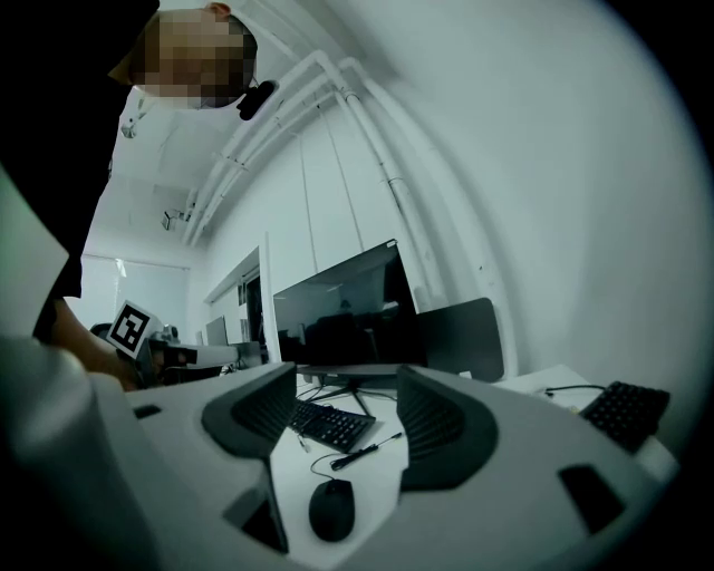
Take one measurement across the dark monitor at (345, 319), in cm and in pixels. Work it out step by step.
Real span ~ 31.5 cm
Edge pixels: (334, 266), (354, 363)
Span in the image = sqrt((354 - 334)**2 + (363 - 266)**2) = 99 px
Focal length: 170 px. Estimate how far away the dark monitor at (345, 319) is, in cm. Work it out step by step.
Distance = focal length * real span / span in the image = 170 * 31.5 / 99 = 54.1 cm
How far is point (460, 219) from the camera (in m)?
0.48
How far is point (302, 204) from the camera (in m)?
1.04
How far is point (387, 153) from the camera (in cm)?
67.5
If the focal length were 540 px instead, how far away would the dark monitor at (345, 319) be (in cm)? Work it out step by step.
Distance = focal length * real span / span in the image = 540 * 31.5 / 99 = 171.8 cm
